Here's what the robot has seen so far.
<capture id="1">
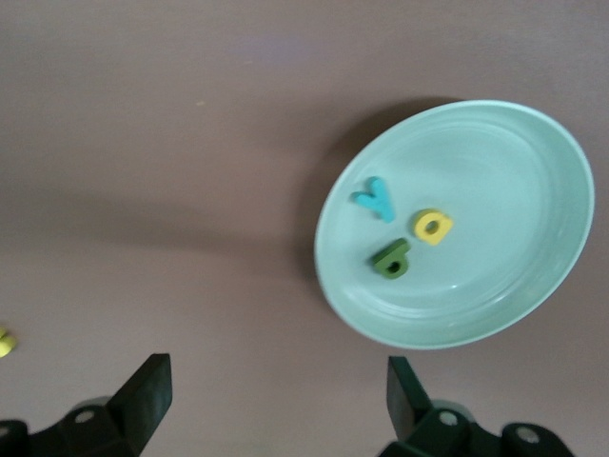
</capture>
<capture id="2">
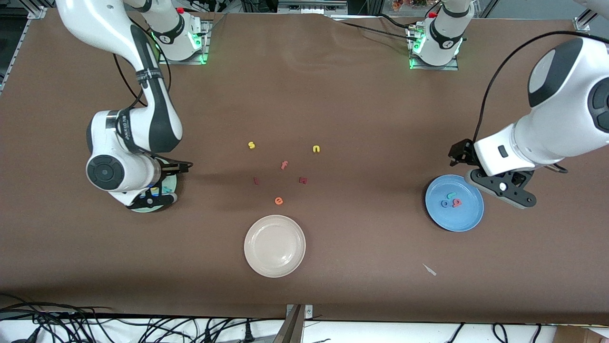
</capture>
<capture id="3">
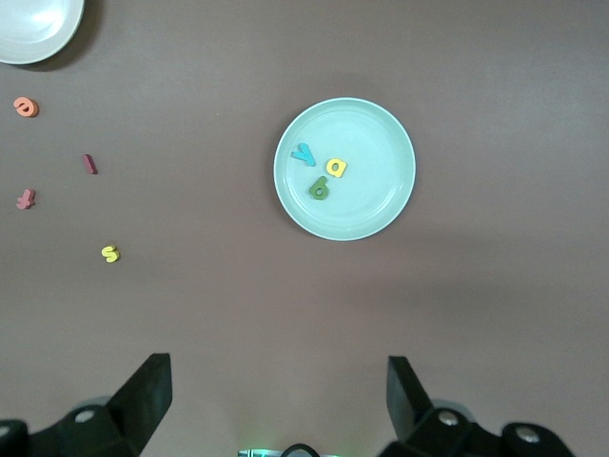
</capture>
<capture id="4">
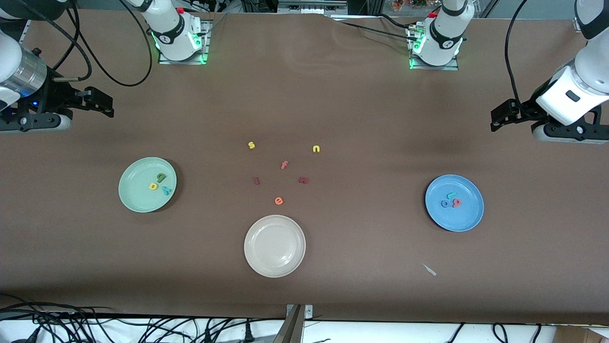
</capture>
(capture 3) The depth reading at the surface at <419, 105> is 516 mm.
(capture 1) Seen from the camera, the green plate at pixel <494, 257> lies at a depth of 294 mm.
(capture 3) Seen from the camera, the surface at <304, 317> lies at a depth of 597 mm.
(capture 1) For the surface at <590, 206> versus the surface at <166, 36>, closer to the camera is the surface at <166, 36>.
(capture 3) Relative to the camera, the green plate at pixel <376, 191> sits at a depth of 541 mm.
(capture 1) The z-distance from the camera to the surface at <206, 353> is 329 mm.
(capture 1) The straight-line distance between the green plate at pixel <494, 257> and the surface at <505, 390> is 173 mm.
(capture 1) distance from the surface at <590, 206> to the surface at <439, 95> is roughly 132 mm
